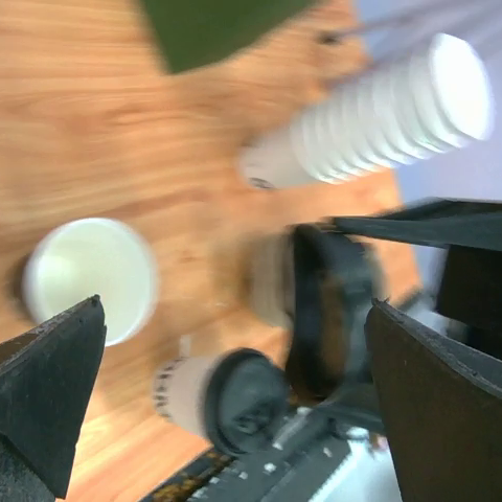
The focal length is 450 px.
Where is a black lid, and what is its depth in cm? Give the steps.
Position in the image: (248, 389)
Opposite edges: (221, 450), (267, 357)
Size in the image = sqrt((267 - 221)^2 + (450 - 357)^2) = 104 px
Actual size: about 8.5 cm
Depth = focal length * actual size / size in the image = 450 * 8.5 / 104 = 36.8 cm
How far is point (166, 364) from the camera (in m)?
0.451
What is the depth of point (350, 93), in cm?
42.8
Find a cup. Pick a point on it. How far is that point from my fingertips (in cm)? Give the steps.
Where the fingertips would meet: at (235, 308), depth: about 14.9 cm
Cup: at (91, 260), depth: about 32.3 cm
Forward = object depth - fingertip depth = 32.3 - 14.9 = 17.4 cm
Right of the fingertips: about -10.4 cm
Down from the fingertips: about -1.3 cm
Distance = sqrt(forward^2 + right^2 + down^2) = sqrt(17.4^2 + (-10.4)^2 + (-1.3)^2) = 20.3 cm
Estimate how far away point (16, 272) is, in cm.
37.6
